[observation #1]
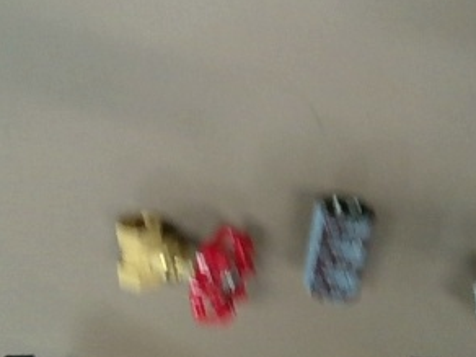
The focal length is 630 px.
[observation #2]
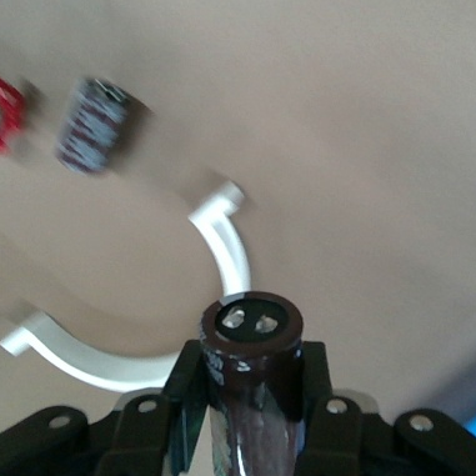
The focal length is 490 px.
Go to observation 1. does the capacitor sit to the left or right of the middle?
right
